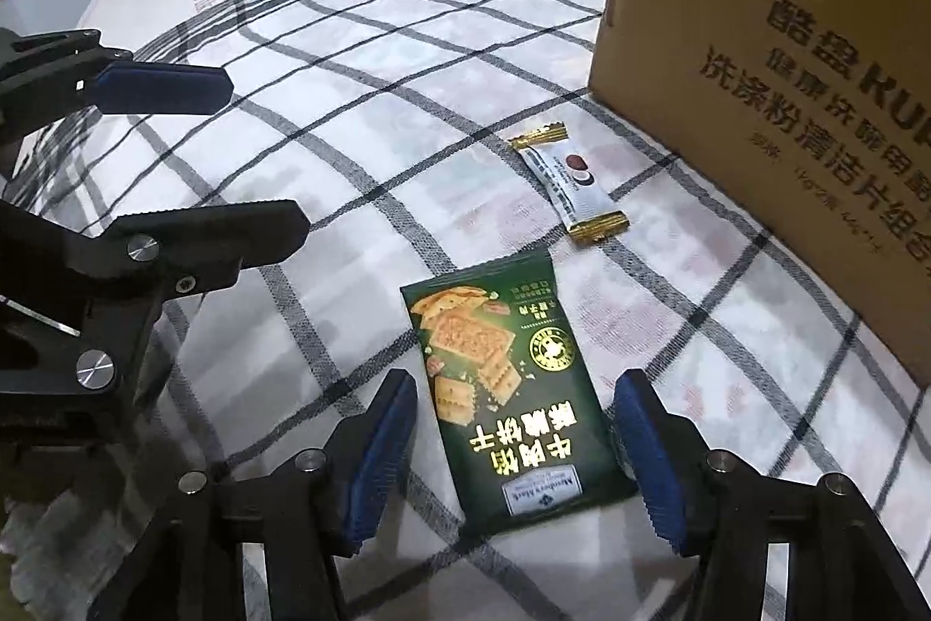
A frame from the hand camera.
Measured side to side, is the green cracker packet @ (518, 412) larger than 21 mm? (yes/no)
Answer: Yes
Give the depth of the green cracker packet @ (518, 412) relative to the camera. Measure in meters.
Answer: Roughly 0.116 m
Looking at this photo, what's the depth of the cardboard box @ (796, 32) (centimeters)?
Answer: Roughly 10.4 cm
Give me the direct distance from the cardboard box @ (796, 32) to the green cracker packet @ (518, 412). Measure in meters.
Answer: Roughly 0.150 m
